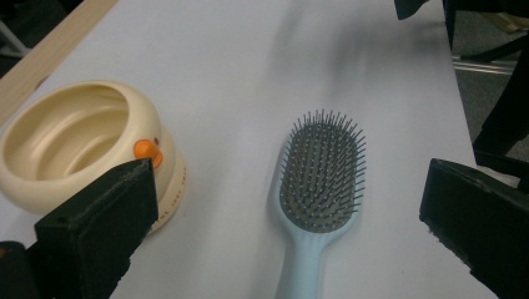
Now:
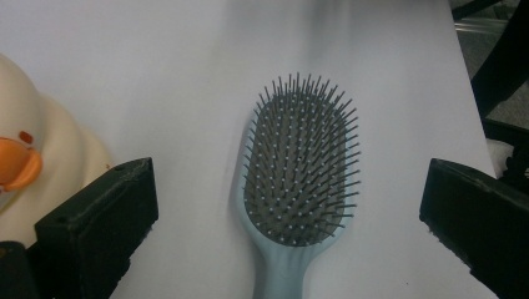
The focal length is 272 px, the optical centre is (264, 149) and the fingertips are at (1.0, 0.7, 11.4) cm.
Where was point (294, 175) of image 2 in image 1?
[317, 179]
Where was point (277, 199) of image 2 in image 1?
[304, 195]
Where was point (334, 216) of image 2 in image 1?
[346, 212]
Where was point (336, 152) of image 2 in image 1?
[349, 166]
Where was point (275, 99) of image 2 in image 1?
[305, 127]
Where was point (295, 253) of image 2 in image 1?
[314, 238]
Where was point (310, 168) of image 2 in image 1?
[328, 176]
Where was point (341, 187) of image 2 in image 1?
[351, 191]
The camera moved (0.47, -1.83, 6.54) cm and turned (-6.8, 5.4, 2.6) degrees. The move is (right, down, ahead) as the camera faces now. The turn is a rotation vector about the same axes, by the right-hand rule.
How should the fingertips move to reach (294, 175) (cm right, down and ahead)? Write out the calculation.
Match in image 1: (317, 179)
Lens distortion: small
Corrected for the turn = (317, 179) rotated by (6.8, -5.4, -2.6) degrees = (291, 145)
Shift in y = 145 - 175 = -30 px
Pixels from centre = 145 - 149 = -4 px
Depth = (focal length · move down - pixels from centre · move ahead) / shift = (272 · (-1.83) - (-4) · 6.54) / (-30) = (-497.76 - (-26.16)) / (-30) = -471.6 / (-30) = 15.7 cm
Right of the camera = (x - centre x) · depth / focal length = (294 - 264) · 15.7 / 272 = 1.7 cm
Down from the camera = (y - centre y) · depth / focal length = (175 - 149) · 15.7 / 272 = 1.5 cm
Offset = (right, down, depth) - fingertips = (1.7, 1.5, 15.7) - (1.0, 0.7, 11.4) = (0.7, 0.8, 4.3) cm
Would the fingertips close on that exact spot? no
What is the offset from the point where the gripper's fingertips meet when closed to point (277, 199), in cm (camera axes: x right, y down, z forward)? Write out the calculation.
Match in image 1: (304, 195)
Lens distortion: small
Corrected for the turn = (304, 195) rotated by (6.8, -5.4, -2.6) degrees = (279, 161)
Shift in y = 161 - 199 = -38 px
Pixels from centre = 161 - 149 = 12 px
Depth = (focal length · move down - pixels from centre · move ahead) / shift = (272 · (-1.83) - 12 · 6.54) / (-38) = (-497.76 - 78.48) / (-38) = -576.24 / (-38) = 15.2 cm
Right of the camera = (x - centre x) · depth / focal length = (277 - 264) · 15.2 / 272 = 0.7 cm
Down from the camera = (y - centre y) · depth / focal length = (199 - 149) · 15.2 / 272 = 2.8 cm
Offset = (right, down, depth) - fingertips = (0.7, 2.8, 15.2) - (1.0, 0.7, 11.4) = (-0.3, 2.1, 3.8) cm
Would the fingertips close on that exact spot? no
